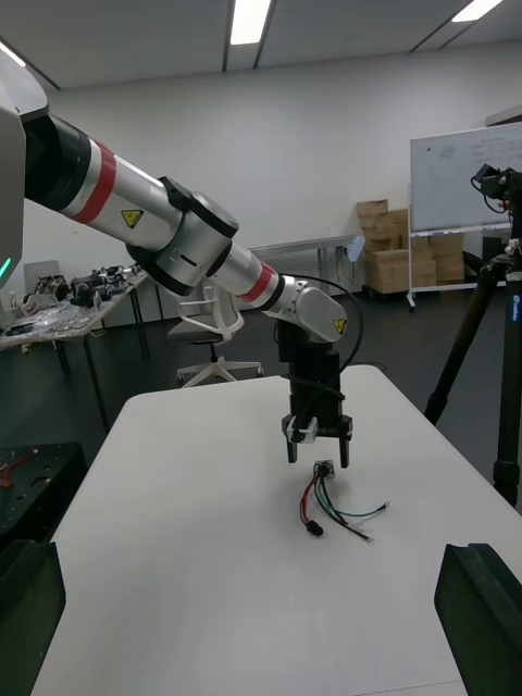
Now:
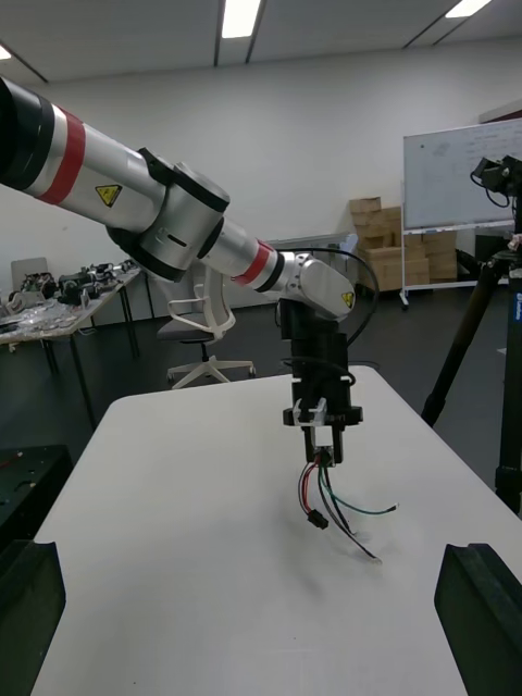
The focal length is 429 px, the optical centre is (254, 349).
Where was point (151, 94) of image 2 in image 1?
[161, 99]
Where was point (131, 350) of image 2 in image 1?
[140, 351]
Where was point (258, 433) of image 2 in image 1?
[267, 428]
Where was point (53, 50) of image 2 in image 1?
[66, 58]
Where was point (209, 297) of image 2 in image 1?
[218, 299]
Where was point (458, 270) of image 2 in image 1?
[465, 271]
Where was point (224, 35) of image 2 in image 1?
[233, 42]
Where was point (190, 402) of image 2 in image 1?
[202, 400]
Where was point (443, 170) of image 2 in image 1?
[449, 172]
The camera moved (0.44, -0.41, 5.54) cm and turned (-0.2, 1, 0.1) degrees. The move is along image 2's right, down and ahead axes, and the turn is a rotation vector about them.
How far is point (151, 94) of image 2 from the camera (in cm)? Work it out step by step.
Match in image 1: (161, 99)
Lens distortion: small
Without the rotation = (161, 99) rotated by (0.2, -1, -0.1) degrees = (152, 96)
Disparity in y = 96 − 94 = 2 px, too small to triangulate
Depth by eye ≈ 456.5 cm
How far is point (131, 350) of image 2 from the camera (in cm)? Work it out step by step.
Match in image 1: (140, 351)
Lens distortion: small
Without the rotation = (140, 351) rotated by (0.2, -1, -0.1) degrees = (132, 350)
Disparity in x = 132 − 131 = 1 px, too small to triangulate
Depth by eye ≈ 411.6 cm
